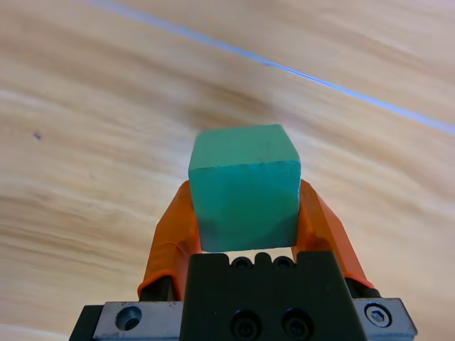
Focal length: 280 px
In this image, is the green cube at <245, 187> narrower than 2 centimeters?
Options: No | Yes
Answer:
No
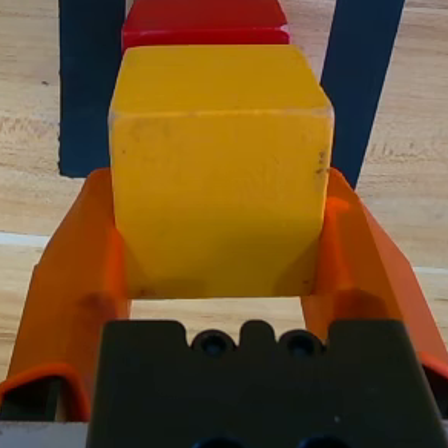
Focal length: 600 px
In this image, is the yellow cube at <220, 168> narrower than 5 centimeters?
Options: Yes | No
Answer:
Yes
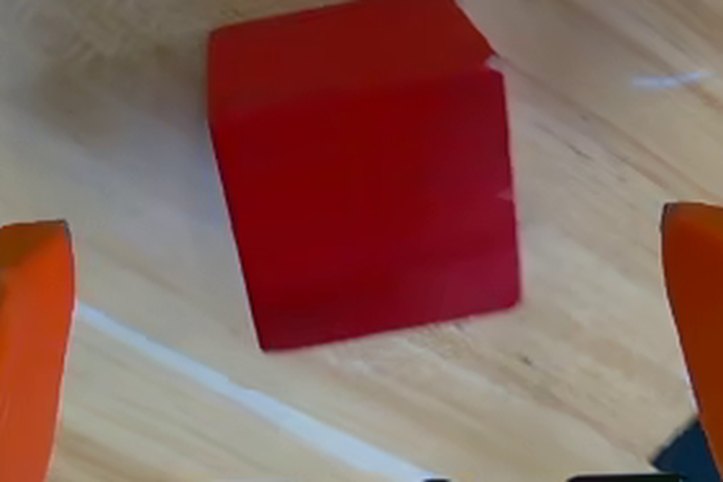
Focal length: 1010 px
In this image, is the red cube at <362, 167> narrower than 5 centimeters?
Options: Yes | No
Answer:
Yes
